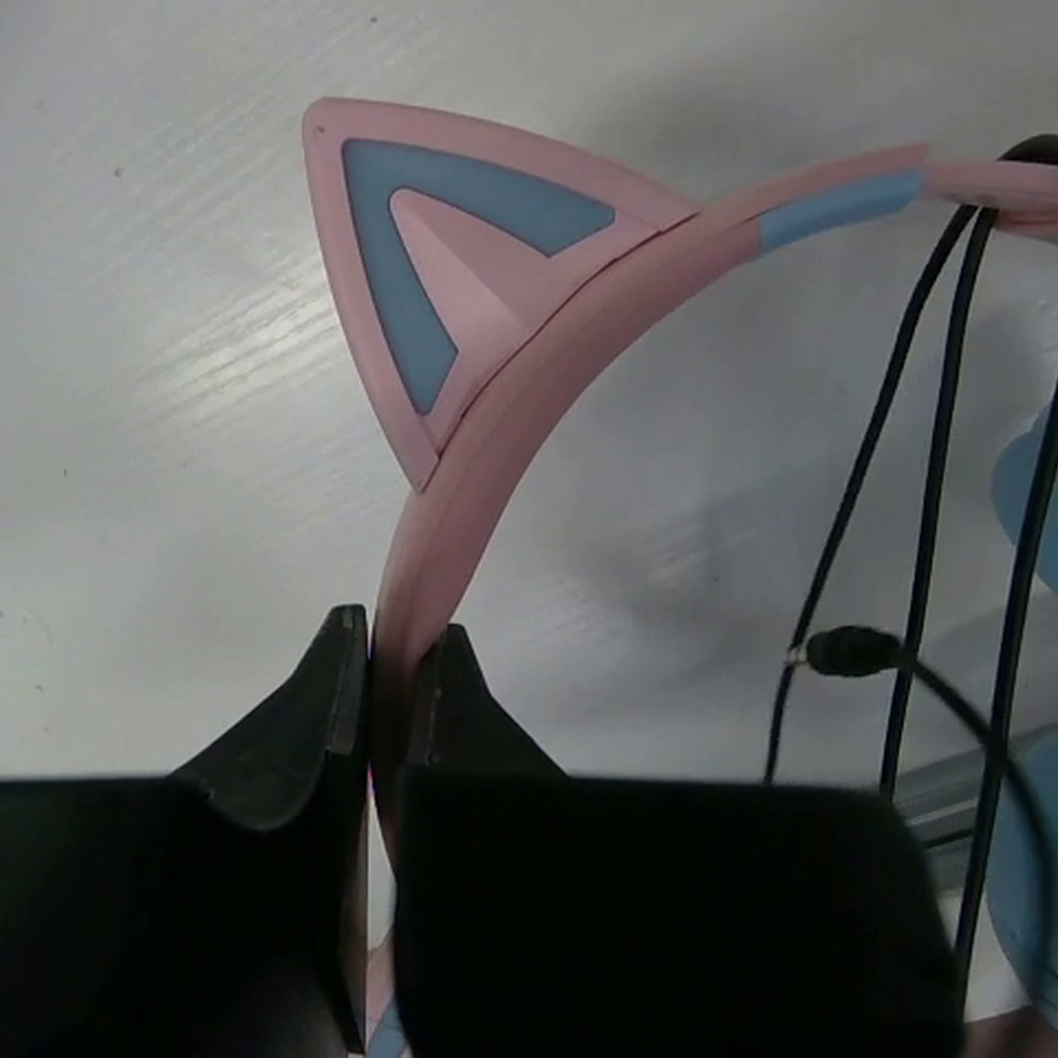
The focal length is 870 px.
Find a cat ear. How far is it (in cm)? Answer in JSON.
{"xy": [461, 225], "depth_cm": 11.6}
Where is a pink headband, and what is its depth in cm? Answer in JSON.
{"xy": [538, 318], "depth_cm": 11.7}
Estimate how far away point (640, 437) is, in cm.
23.8
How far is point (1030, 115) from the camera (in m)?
0.20
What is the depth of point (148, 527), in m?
0.27
